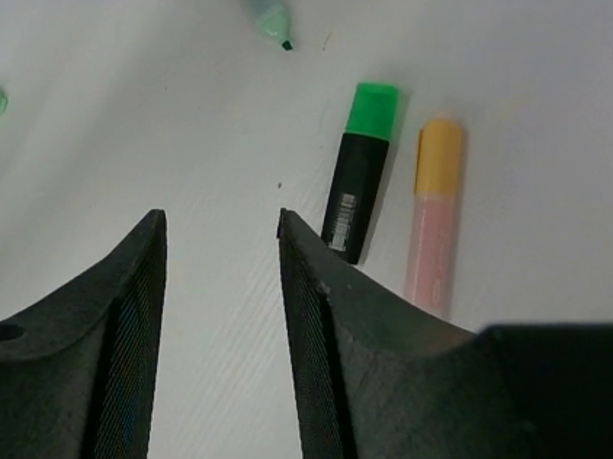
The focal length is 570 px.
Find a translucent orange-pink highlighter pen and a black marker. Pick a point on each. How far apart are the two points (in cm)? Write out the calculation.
Translucent orange-pink highlighter pen: pixel (442, 135), depth ≈ 30.3 cm
Black marker: pixel (368, 132), depth ≈ 32.4 cm
Offset in the image plane ≈ 3.5 cm
Depth offset = 32.4 - 30.3 = 2.1 cm
Straight-line distance = √(offset in the image plane² + depth offset²) = √(3.5² + 2.1²) = 4.1 cm
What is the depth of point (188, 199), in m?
0.381
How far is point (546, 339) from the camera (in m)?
0.035
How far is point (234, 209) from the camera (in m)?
0.365
